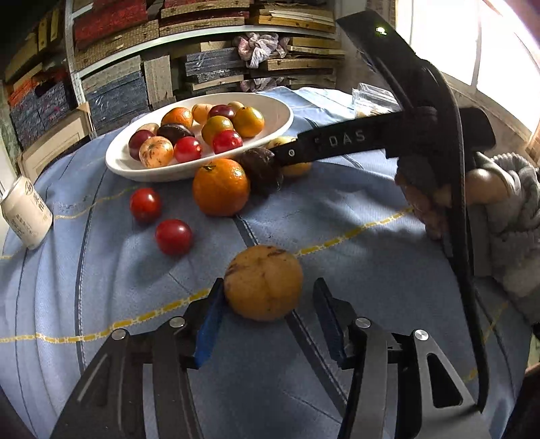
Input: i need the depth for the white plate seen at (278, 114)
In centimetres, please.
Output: 25.3 centimetres
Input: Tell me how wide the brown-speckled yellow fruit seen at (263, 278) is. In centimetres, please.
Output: 4.1 centimetres
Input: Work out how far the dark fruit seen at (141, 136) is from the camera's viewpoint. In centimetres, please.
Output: 19.2 centimetres
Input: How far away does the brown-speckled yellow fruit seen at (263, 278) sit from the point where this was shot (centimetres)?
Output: 10.0 centimetres
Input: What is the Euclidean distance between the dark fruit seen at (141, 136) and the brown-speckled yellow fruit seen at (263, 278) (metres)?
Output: 0.221 metres
